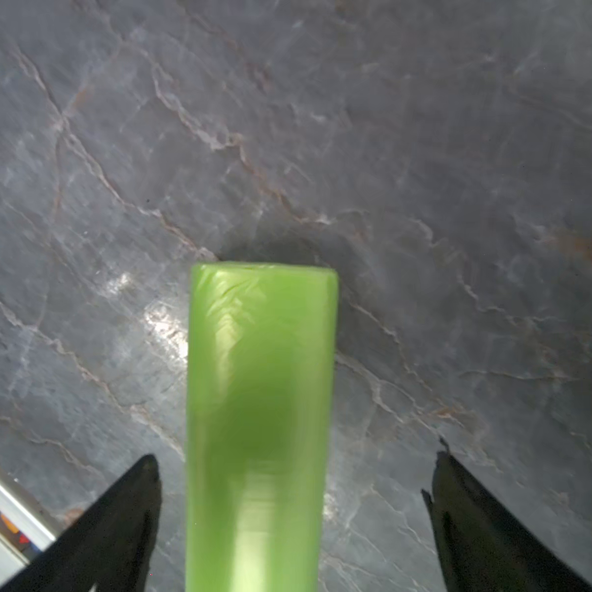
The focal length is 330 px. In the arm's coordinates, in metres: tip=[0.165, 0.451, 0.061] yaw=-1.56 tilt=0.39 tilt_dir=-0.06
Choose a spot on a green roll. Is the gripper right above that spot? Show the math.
Green roll: at (262, 315)
Going straight down, the gripper lands at: (292, 457)
Offset right in the image ≈ -0.010 m
Offset up in the image ≈ 0.042 m
Image right, in the arm's axes = (cos(yaw), sin(yaw)) = (cos(-1.56), sin(-1.56)) = (0.011, -1.000)
Image up, in the arm's axes = (-sin(yaw), cos(yaw)) = (1.000, 0.011)
Move = offset right · image right + offset up · image up = -0.010 · (0.011, -1.000) + 0.042 · (1.000, 0.011) = (0.042, 0.010) m
Goal = tip + move = (0.165, 0.451) + (0.042, 0.010) = (0.207, 0.461) m
Distance to move = √(0.042² + 0.010²) = 0.043 m
Lined up (within 0.02 m)? 0.043 ≥ 0.02, so no
